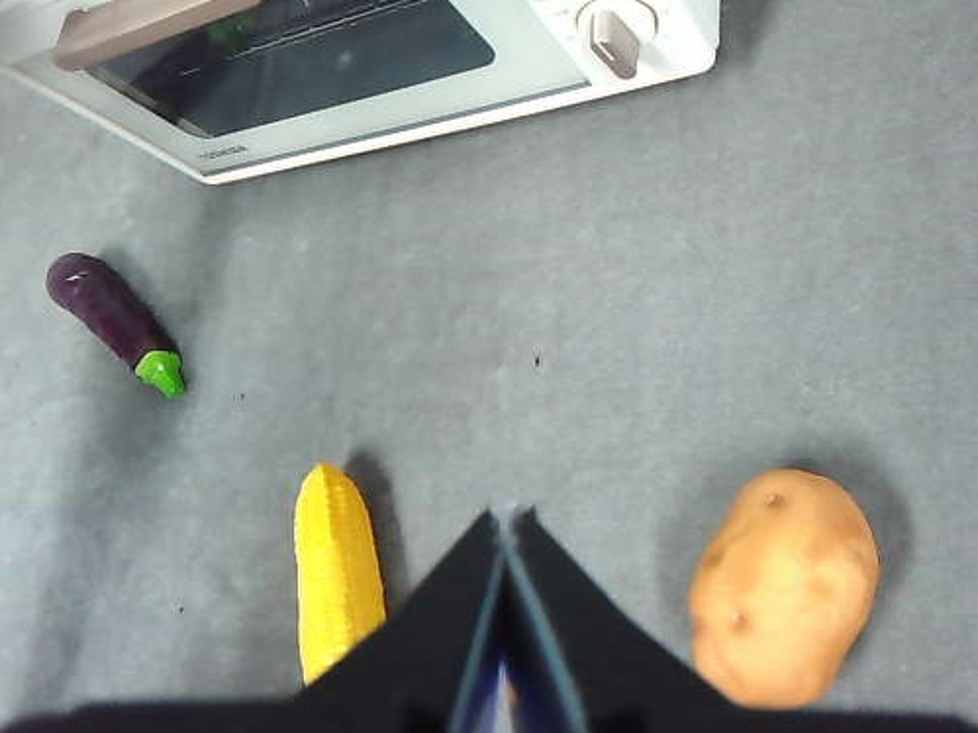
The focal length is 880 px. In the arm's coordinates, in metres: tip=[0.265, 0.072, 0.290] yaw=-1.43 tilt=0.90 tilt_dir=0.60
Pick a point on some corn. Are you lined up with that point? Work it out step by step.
Corn: pixel (338, 567)
Spot straight below the gripper: (818, 659)
Gap right in the image ≈ -0.234 m
Gap up in the image ≈ 0.051 m
Image right, in the arm's axes = (cos(yaw), sin(yaw)) = (cos(-1.43), sin(-1.43)) = (0.140, -0.990)
Image up, in the arm's axes = (-sin(yaw), cos(yaw)) = (0.990, 0.140)
Move = gap right × image right + gap up × image up = -0.234 × (0.140, -0.990) + 0.051 × (0.990, 0.140) = (0.018, 0.239) m
New position = tip + move = (0.265, 0.072) + (0.018, 0.239) = (0.283, 0.311) m
Length of the move = √(0.018² + 0.239²) = 0.240 m
Lined up (within 0.02 m)? 0.240 ≥ 0.02, so no
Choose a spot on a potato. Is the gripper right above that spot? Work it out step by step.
Potato: pixel (782, 588)
Spot straight below the gripper: (818, 659)
Gap right in the image ≈ -0.008 m
Gap up in the image ≈ 0.023 m
Image right, in the arm's axes = (cos(yaw), sin(yaw)) = (cos(-1.43), sin(-1.43)) = (0.140, -0.990)
Image up, in the arm's axes = (-sin(yaw), cos(yaw)) = (0.990, 0.140)
Move = gap right × image right + gap up × image up = -0.008 × (0.140, -0.990) + 0.023 × (0.990, 0.140) = (0.022, 0.011) m
New position = tip + move = (0.265, 0.072) + (0.022, 0.011) = (0.287, 0.083) m
Length of the move = √(0.022² + 0.011²) = 0.025 m
Lined up (within 0.02 m)? 0.025 ≥ 0.02, so no
